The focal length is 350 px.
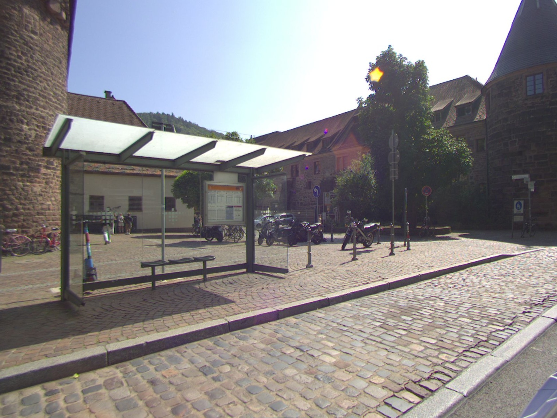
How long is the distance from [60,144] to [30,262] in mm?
7538

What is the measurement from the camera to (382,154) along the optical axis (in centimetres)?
2322

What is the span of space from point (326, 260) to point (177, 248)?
7399 millimetres

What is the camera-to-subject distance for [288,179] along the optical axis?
5096 cm

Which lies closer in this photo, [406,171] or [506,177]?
[406,171]

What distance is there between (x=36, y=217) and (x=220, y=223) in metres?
10.0

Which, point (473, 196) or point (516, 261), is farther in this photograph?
point (473, 196)

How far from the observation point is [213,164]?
720 centimetres

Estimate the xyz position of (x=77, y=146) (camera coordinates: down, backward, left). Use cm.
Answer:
(-95, -548, 317)

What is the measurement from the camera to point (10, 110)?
12.6 m

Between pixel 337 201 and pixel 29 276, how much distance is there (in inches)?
1074

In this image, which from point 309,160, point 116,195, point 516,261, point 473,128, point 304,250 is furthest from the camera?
point 309,160

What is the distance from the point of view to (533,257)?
10236mm

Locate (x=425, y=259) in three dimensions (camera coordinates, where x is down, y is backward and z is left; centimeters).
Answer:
(125, -888, -380)

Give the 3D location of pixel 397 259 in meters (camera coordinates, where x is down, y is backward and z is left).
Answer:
(1.26, -8.86, -3.07)

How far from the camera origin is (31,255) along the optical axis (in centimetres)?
1259

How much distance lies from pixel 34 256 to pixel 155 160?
355 inches

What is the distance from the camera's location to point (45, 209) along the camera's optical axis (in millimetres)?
13746

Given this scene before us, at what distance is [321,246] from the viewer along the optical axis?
43.3 feet

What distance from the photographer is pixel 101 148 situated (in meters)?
5.70

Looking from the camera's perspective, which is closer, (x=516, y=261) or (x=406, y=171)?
(x=516, y=261)

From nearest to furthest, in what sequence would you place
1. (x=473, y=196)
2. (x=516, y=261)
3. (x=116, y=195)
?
(x=516, y=261) < (x=473, y=196) < (x=116, y=195)

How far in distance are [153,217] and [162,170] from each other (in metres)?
25.1
